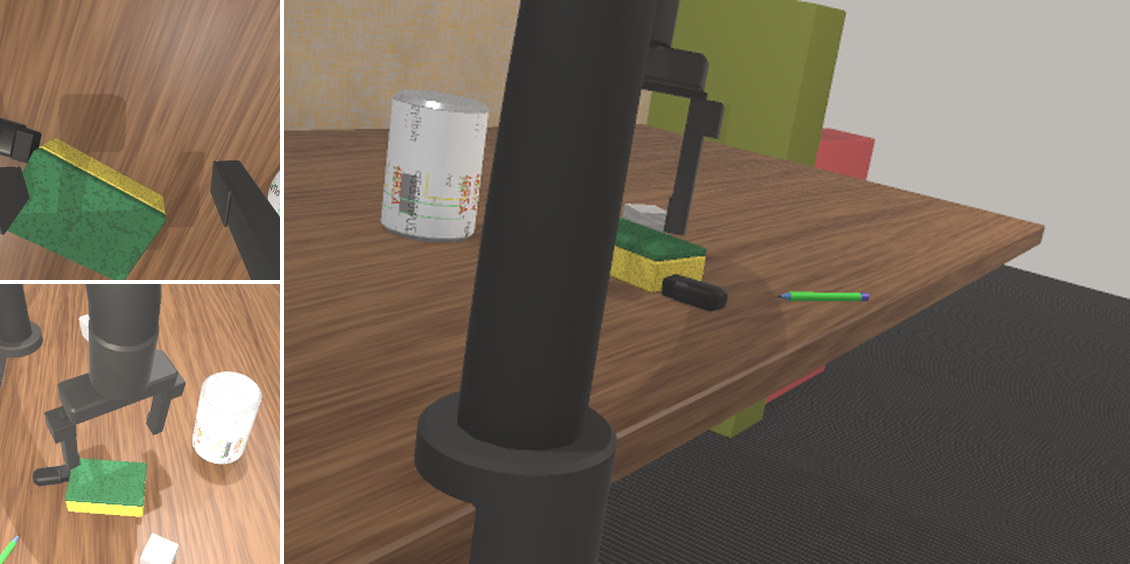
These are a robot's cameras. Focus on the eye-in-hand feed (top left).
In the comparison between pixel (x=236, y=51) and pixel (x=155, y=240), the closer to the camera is pixel (x=236, y=51).
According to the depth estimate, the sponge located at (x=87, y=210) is 15.6 cm from the camera.
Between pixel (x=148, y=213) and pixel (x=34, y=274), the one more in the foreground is pixel (x=148, y=213).
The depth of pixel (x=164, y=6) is 15.2 cm.
